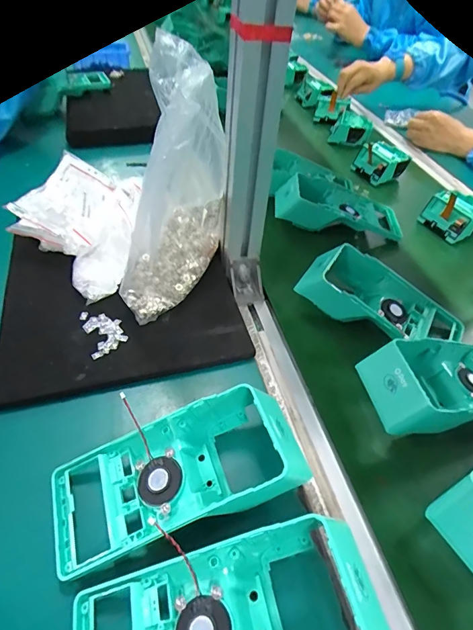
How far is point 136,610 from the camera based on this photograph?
0.809ft

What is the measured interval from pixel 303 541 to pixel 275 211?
435mm

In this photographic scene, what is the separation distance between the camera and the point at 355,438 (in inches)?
14.40

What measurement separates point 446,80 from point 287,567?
40.40 inches

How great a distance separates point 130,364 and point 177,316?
0.072 m

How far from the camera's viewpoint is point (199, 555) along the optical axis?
0.255m

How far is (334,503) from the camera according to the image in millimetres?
320

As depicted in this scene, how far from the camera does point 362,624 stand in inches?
8.58

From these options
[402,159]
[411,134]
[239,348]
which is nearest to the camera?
[239,348]

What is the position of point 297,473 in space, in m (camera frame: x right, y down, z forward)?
(0.046, 0.117, 0.292)

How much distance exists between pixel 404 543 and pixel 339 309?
22.8 cm

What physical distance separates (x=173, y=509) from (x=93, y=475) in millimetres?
78

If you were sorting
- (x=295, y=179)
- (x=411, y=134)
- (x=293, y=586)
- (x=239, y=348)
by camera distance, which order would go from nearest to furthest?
(x=293, y=586) < (x=239, y=348) < (x=295, y=179) < (x=411, y=134)

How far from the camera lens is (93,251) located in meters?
0.438

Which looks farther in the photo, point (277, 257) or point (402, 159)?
point (402, 159)

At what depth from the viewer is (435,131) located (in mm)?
777

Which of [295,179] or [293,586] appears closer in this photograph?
[293,586]

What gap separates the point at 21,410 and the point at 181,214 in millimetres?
284

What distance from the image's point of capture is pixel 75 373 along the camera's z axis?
1.223 ft

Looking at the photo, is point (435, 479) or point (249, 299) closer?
point (435, 479)

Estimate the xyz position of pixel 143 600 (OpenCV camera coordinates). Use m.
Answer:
(-0.059, 0.181, 0.250)

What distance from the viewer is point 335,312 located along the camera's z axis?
17.66 inches

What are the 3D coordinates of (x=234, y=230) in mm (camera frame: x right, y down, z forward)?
(-3, -96, 445)
